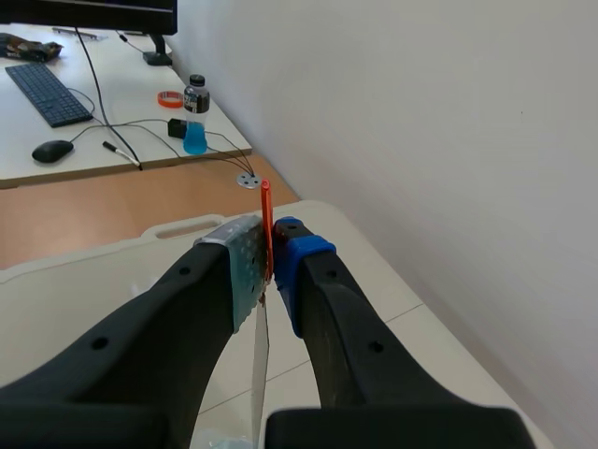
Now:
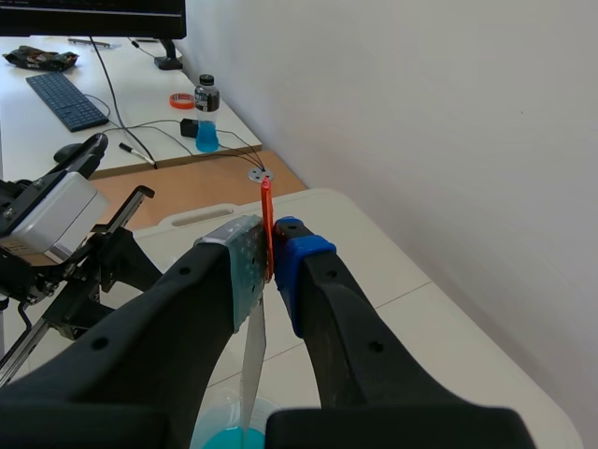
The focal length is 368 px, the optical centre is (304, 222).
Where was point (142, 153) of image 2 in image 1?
[127, 153]
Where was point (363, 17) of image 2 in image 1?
[362, 26]
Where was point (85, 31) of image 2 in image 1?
[70, 22]
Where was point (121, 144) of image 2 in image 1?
[104, 143]
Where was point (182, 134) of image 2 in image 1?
[170, 134]
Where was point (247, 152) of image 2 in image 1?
[236, 155]
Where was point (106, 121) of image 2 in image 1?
[90, 117]
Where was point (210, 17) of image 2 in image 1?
[203, 14]
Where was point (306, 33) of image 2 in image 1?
[302, 38]
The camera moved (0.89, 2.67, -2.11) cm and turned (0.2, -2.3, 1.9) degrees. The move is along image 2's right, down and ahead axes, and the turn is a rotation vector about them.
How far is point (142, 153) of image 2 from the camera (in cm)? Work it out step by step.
In image 1: (127, 153)
Lens distortion: small
With the camera's turn undone = (127, 153) rotated by (-0.2, 2.3, -1.9) degrees = (143, 161)
Shift in y = 161 − 153 = 8 px, too small to triangulate
Depth by eye ≈ 105.2 cm
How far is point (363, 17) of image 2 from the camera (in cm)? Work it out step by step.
In image 1: (362, 26)
Lens distortion: small
With the camera's turn undone = (362, 26) rotated by (-0.2, 2.3, -1.9) degrees = (371, 24)
Shift in x = 371 − 363 = 8 px, too small to triangulate
Depth by eye ≈ 75.5 cm
